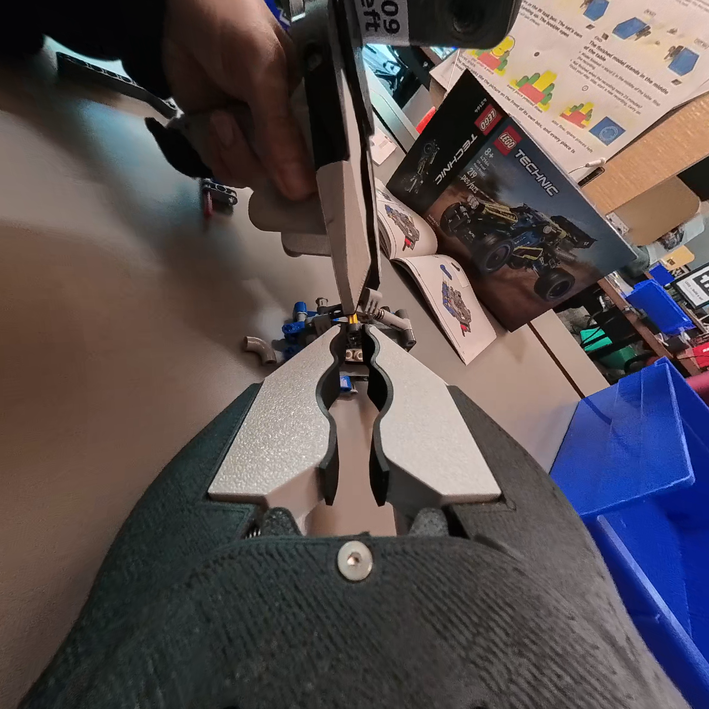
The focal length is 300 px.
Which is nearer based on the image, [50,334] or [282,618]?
[282,618]

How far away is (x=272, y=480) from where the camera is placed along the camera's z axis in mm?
66

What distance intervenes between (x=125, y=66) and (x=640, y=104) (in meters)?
0.526

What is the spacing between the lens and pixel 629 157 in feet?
1.177

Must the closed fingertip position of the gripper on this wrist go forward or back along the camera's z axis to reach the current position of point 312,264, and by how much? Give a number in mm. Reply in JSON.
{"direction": "forward", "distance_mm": 85}

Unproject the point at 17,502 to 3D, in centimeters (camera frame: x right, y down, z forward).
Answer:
(-10.8, 4.8, 9.5)

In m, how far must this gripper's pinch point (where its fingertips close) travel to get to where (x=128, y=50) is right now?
0.188

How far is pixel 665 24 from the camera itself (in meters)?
0.353

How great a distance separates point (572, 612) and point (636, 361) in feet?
8.284

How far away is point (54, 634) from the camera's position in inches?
3.43

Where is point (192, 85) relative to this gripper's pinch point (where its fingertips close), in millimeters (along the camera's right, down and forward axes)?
(-85, -126, 3)

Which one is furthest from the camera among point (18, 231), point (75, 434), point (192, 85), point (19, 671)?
point (192, 85)

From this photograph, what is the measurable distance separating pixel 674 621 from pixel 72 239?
39.1cm

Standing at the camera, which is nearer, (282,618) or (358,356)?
(282,618)

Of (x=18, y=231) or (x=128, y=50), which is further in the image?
(x=128, y=50)

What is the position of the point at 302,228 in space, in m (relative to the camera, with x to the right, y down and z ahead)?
(-0.025, -0.061, 0.144)

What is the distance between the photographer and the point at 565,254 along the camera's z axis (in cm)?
32.2

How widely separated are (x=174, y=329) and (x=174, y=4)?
14.9cm

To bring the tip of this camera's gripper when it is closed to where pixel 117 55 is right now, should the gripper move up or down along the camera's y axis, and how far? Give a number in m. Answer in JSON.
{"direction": "up", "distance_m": 0.151}

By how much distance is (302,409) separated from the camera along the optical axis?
8.5cm

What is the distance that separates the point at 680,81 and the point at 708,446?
42.3cm

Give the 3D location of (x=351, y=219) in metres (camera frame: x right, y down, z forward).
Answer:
(-0.001, -0.060, 0.132)

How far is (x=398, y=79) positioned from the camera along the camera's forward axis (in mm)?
3699

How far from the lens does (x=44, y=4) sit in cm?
14.9

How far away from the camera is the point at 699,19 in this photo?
34.2 centimetres

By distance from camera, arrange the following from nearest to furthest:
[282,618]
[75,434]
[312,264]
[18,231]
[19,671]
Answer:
[282,618] < [19,671] < [75,434] < [18,231] < [312,264]

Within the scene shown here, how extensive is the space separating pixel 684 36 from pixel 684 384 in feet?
1.328
